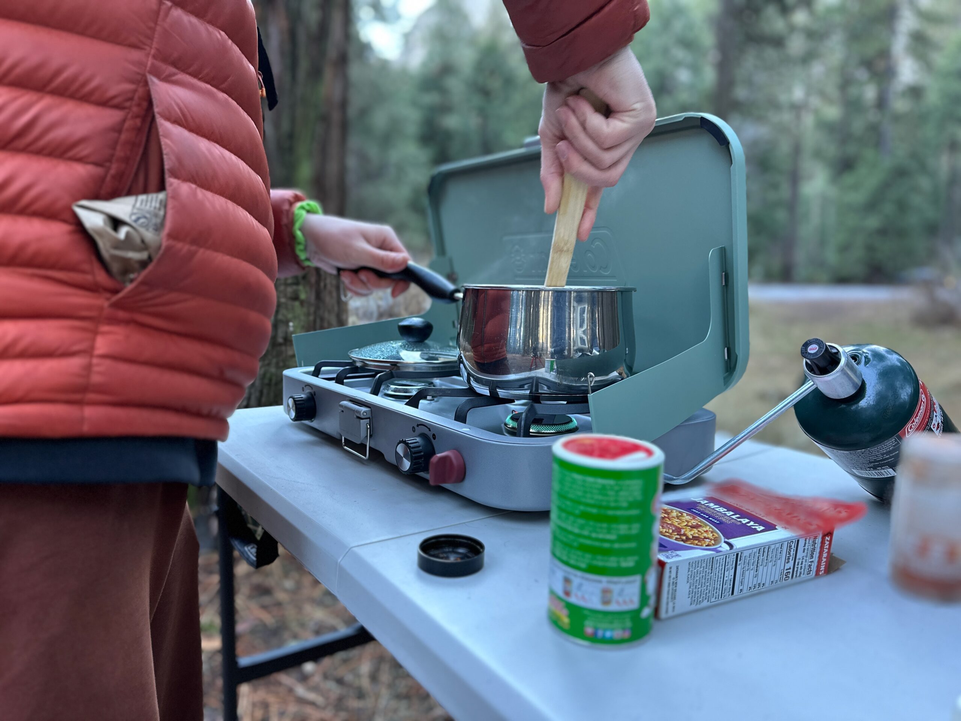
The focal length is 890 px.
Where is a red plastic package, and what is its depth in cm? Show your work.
Pixel: (790, 507)
Edges: (711, 492), (861, 517)
Span in the image = sqrt((861 - 711)**2 + (517 - 492)**2) = 152 px
Physical span ~ 11.2 cm
Depth = focal length * physical span / span in the image = 890 * 11.2 / 152 = 65.6 cm
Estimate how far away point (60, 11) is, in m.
0.533
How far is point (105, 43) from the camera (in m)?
0.546
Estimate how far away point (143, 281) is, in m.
0.547
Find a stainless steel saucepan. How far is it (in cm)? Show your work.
Pixel: (536, 335)
Edges: (371, 269), (634, 352)
Span in the image = sqrt((634 - 371)**2 + (352 - 269)**2) = 276 px
Physical span ~ 23.2 cm
Depth = focal length * physical span / span in the image = 890 * 23.2 / 276 = 74.8 cm
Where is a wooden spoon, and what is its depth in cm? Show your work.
Pixel: (569, 216)
Edges: (553, 285), (596, 95)
Span in the image = sqrt((596 - 553)**2 + (285 - 95)**2) = 195 px
Physical span ~ 17.2 cm
Depth = focal length * physical span / span in the image = 890 * 17.2 / 195 = 78.5 cm
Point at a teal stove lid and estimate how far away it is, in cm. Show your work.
Pixel: (621, 248)
Edges: (298, 337), (744, 275)
Span in the image = sqrt((744 - 298)**2 + (337 - 275)**2) = 450 px
Physical span ~ 44.5 cm
Depth = focal length * physical span / span in the image = 890 * 44.5 / 450 = 88.0 cm
